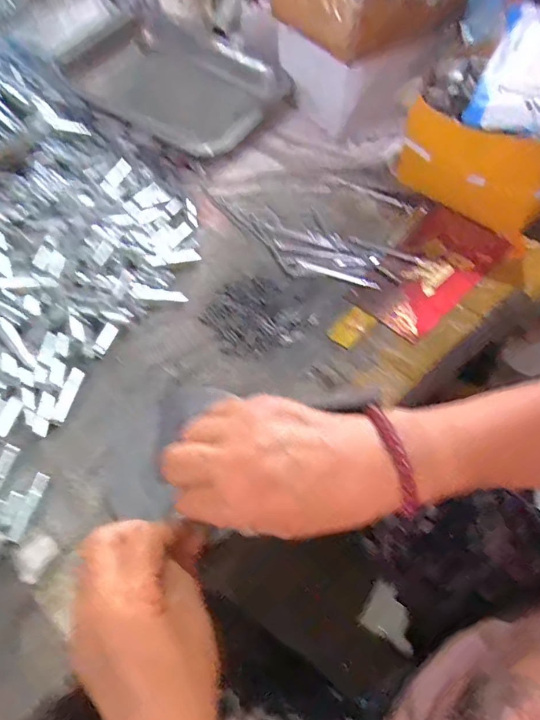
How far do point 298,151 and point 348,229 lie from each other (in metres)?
0.144

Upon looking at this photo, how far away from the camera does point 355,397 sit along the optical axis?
37.9 cm

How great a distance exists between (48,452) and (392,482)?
0.903 feet

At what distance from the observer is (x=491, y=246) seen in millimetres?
467

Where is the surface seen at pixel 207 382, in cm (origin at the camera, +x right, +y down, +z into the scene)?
(-5.2, 2.0, 39.7)

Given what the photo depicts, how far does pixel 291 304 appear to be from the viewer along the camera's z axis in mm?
446

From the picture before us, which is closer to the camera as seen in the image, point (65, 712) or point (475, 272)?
point (65, 712)

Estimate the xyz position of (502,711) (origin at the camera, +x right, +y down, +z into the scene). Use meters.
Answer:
(0.142, 0.214, 0.261)

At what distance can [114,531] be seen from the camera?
11.22 inches

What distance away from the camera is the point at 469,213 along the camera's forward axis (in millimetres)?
504

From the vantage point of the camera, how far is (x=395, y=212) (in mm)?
512

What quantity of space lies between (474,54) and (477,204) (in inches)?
6.67

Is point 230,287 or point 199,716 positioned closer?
point 199,716

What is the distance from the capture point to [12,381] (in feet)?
1.306

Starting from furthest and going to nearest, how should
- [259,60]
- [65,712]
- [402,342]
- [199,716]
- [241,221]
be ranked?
[259,60], [241,221], [402,342], [65,712], [199,716]

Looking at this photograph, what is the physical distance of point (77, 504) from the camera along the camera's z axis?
1.142 feet

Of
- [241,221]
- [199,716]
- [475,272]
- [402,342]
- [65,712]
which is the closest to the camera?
[199,716]

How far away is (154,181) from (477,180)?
338mm

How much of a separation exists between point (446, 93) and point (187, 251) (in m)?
0.308

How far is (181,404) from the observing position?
38.2cm

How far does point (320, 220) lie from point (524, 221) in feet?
0.672

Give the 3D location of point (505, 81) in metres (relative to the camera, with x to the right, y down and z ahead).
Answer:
(0.203, -0.239, 0.412)

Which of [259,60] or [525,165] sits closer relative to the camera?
[525,165]
